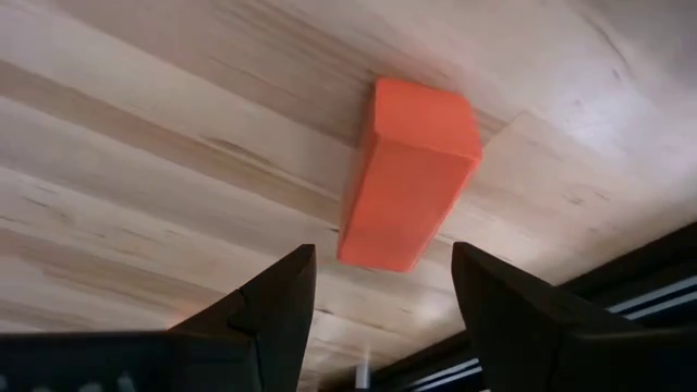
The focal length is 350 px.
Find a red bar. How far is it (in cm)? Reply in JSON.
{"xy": [408, 174], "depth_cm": 9.6}
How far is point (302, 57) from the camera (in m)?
0.105
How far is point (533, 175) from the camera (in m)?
0.134
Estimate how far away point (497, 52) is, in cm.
10.0
